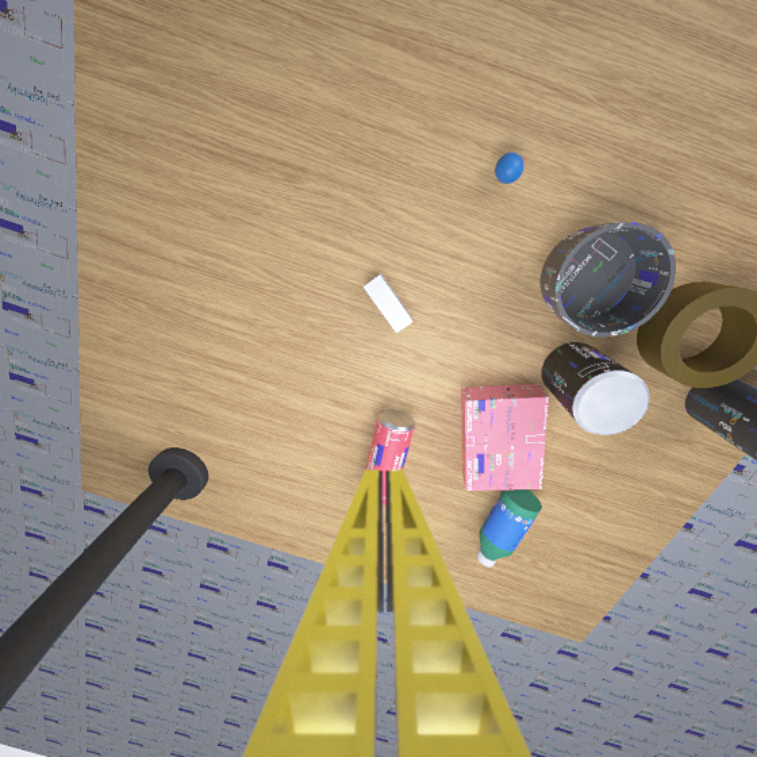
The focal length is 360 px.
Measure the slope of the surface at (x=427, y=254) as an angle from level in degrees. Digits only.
0
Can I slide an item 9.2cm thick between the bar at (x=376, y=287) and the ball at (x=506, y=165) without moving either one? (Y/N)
Y
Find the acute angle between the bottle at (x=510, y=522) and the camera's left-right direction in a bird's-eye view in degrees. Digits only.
72
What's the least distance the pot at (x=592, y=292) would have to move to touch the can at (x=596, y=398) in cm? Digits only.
2.2
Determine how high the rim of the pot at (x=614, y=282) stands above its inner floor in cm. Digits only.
5.7
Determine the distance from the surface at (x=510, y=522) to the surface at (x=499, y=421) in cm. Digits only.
15.8
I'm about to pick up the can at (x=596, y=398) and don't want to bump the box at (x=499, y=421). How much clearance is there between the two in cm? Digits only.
0.6
